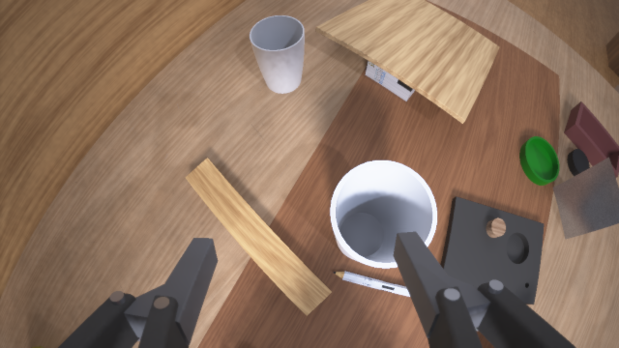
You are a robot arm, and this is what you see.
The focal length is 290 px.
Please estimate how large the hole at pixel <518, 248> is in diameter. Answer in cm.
3.2 centimetres.

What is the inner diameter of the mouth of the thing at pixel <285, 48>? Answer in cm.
4.8 centimetres.

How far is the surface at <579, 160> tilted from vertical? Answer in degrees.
90 deg.

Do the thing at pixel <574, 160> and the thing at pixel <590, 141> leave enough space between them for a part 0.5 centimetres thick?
Yes.

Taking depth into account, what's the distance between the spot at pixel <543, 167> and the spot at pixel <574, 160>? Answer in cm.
6.1 centimetres.

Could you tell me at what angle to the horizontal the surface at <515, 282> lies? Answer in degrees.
0 deg.

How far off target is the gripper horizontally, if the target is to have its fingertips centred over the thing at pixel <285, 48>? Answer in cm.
20.1 centimetres.

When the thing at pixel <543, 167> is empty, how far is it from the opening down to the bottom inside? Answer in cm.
1.0 centimetres.

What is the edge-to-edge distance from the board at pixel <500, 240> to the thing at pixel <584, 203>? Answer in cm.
4.1 centimetres.

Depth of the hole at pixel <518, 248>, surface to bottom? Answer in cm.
0.8 centimetres.

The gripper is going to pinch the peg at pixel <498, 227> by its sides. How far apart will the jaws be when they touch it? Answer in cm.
1.8 centimetres.

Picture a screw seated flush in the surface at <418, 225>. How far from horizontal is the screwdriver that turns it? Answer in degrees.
6 deg.

